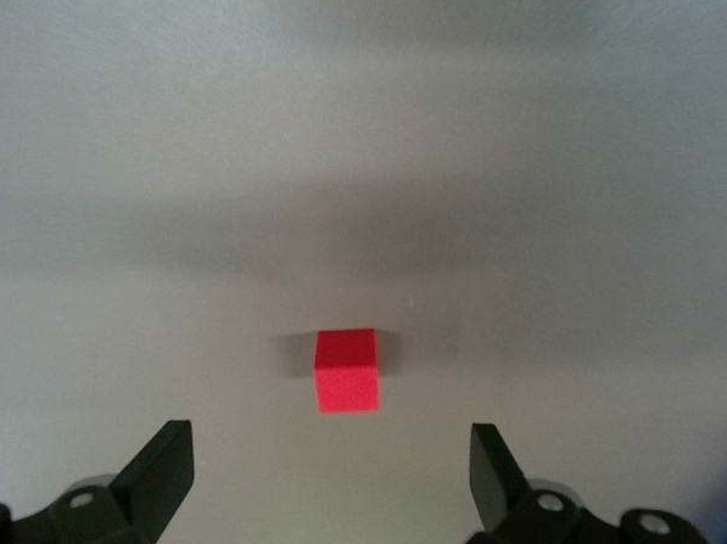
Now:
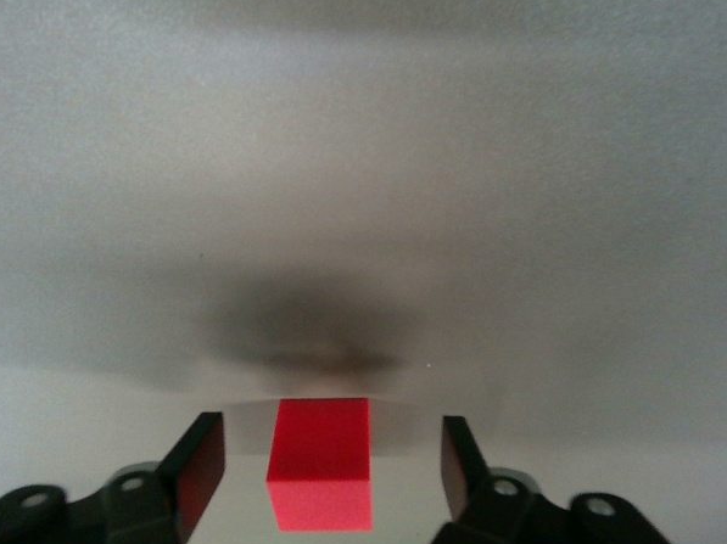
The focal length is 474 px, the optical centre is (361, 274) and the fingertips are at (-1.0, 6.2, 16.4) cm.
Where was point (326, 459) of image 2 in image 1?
[351, 356]
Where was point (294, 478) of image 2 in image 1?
[331, 366]
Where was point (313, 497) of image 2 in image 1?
[342, 380]
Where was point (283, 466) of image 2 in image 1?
[324, 359]
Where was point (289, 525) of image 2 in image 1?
[326, 404]
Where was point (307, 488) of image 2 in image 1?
[339, 374]
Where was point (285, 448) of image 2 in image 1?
[324, 351]
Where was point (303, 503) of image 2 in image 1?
[336, 385]
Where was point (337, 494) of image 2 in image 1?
[358, 378]
